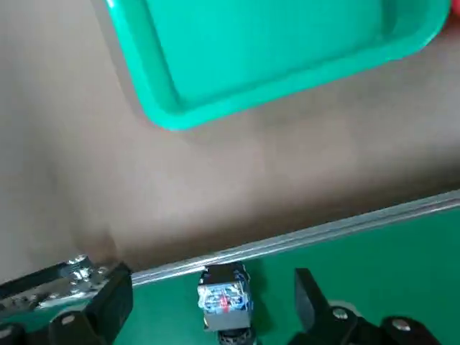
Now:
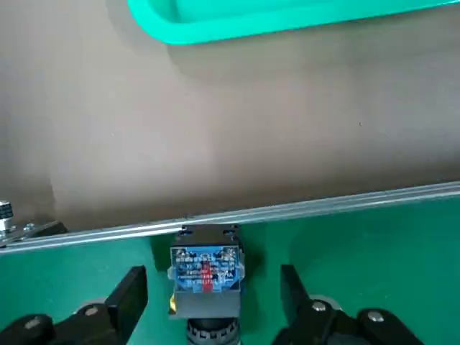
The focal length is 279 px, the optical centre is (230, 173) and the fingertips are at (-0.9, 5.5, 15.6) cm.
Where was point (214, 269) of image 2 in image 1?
[227, 298]
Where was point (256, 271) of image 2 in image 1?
[262, 290]
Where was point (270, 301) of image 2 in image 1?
[276, 309]
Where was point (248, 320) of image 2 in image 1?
[261, 325]
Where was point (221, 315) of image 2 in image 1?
[237, 326]
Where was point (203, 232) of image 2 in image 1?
[217, 273]
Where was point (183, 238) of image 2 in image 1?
[204, 279]
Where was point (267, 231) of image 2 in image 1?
[266, 262]
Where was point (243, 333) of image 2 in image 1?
[258, 335]
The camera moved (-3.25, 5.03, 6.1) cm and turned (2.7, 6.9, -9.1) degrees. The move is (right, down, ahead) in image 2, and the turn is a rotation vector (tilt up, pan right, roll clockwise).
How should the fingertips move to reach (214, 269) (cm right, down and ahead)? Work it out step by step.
Same point in image 1: (227, 298)
Lens distortion: small
With the camera's turn undone = (227, 298) rotated by (-2.7, -6.9, 9.1) degrees = (171, 311)
Parallax in x = 171 - 214 = -43 px
Pixels from centre = 171 - 230 = -59 px
Depth = (focal length * move right - pixels from centre * move ahead) / parallax = (279 * (-3.25) - (-59) * 6.1) / (-43) = (-906.75 - (-359.9)) / (-43) = -546.85 / (-43) = 12.7 cm
Right of the camera = (x - centre x) * depth / focal length = (214 - 230) * 12.7 / 279 = -0.7 cm
Down from the camera = (y - centre y) * depth / focal length = (269 - 173) * 12.7 / 279 = 4.4 cm
From the fingertips = (right, down, depth) - fingertips = (-0.7, 4.4, 12.7) - (-0.9, 5.5, 15.6) = (0.2, -1.1, -2.9) cm
Would the fingertips close on that exact spot? maybe
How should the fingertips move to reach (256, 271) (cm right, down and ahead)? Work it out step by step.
Same point in image 1: (262, 290)
Lens distortion: small
With the camera's turn undone = (262, 290) rotated by (-2.7, -6.9, 9.1) degrees = (208, 306)
Parallax in x = 208 - 256 = -48 px
Pixels from centre = 208 - 230 = -22 px
Depth = (focal length * move right - pixels from centre * move ahead) / parallax = (279 * (-3.25) - (-22) * 6.1) / (-48) = (-906.75 - (-134.2)) / (-48) = -772.55 / (-48) = 16.1 cm
Right of the camera = (x - centre x) * depth / focal length = (256 - 230) * 16.1 / 279 = 1.5 cm
Down from the camera = (y - centre y) * depth / focal length = (271 - 173) * 16.1 / 279 = 5.7 cm
From the fingertips = (right, down, depth) - fingertips = (1.5, 5.7, 16.1) - (-0.9, 5.5, 15.6) = (2.4, 0.2, 0.5) cm
Would the fingertips close on that exact spot? maybe
